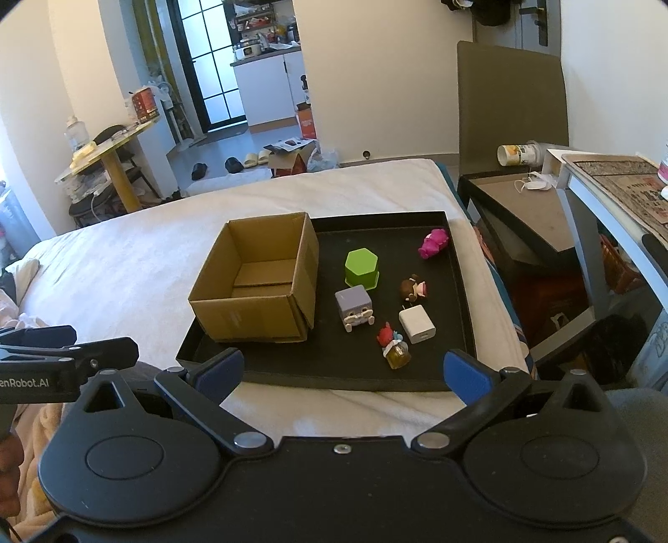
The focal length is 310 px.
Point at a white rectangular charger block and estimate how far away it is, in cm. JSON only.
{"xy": [418, 327], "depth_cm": 42.1}
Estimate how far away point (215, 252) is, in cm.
49.1
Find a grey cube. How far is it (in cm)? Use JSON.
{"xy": [355, 308], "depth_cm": 43.2}
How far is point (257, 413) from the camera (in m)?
0.382
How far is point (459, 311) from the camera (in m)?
0.449
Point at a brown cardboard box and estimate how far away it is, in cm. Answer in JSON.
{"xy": [265, 257], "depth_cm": 57.6}
